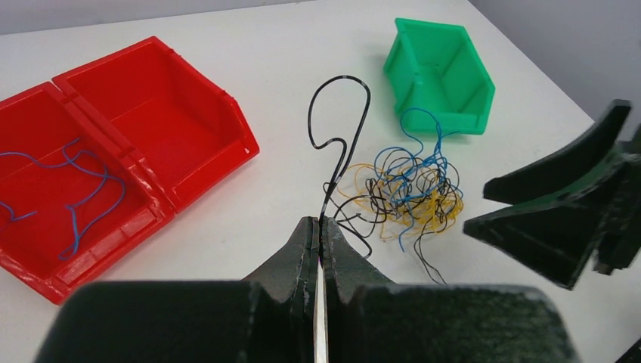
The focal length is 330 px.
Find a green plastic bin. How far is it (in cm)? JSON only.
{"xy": [435, 69], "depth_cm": 57.4}
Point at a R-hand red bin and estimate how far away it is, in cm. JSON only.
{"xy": [147, 115], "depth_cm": 41.7}
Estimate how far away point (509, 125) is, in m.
0.542
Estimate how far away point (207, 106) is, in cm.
38.5
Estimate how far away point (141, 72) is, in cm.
38.8
